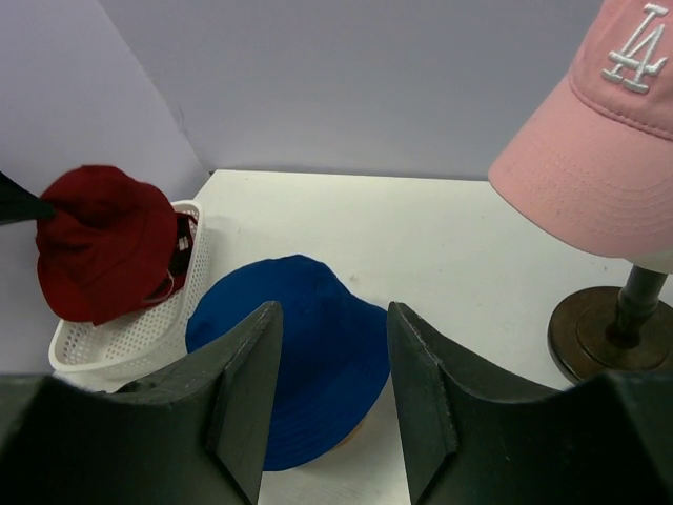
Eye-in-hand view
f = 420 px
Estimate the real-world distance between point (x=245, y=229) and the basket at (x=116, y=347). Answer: 32.3 centimeters
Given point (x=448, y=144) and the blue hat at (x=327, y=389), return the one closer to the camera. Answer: the blue hat at (x=327, y=389)
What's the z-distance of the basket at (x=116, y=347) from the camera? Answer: 73.1 centimeters
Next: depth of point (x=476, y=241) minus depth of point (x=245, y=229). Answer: -18.7 centimeters
